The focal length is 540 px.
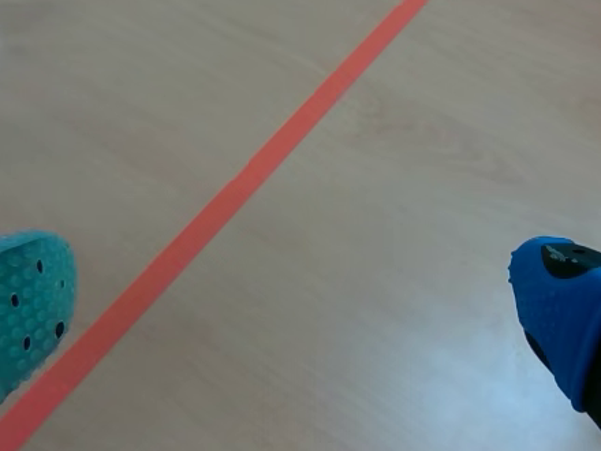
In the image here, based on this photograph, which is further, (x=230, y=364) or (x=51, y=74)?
(x=51, y=74)

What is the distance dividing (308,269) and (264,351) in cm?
6.0

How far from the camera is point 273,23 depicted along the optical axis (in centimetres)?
47.5

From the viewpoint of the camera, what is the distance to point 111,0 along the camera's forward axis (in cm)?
49.4

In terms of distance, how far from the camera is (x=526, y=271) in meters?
0.10

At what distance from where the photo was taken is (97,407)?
11.91 inches

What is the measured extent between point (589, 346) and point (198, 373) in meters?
0.26

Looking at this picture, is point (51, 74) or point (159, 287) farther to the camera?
point (51, 74)

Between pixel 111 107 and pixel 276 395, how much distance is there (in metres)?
0.26

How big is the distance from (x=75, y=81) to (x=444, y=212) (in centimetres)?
30.5

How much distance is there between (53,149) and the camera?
1.319 feet

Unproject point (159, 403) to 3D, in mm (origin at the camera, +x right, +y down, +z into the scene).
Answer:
(-79, 100, 303)

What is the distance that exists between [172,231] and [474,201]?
210 mm

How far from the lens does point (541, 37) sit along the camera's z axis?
0.47 meters

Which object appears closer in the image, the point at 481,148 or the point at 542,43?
the point at 481,148

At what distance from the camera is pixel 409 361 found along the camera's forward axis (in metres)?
0.31

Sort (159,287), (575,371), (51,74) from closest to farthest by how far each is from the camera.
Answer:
(575,371), (159,287), (51,74)

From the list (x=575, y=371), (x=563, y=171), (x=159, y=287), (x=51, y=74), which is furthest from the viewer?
(x=51, y=74)

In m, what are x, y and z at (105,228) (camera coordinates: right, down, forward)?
(-0.128, 0.003, 0.365)

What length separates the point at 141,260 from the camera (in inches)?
13.85

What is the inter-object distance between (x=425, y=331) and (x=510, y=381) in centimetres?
5.8

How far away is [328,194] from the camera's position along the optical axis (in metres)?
0.38

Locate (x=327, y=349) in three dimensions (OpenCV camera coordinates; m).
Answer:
(0.016, 0.074, 0.318)
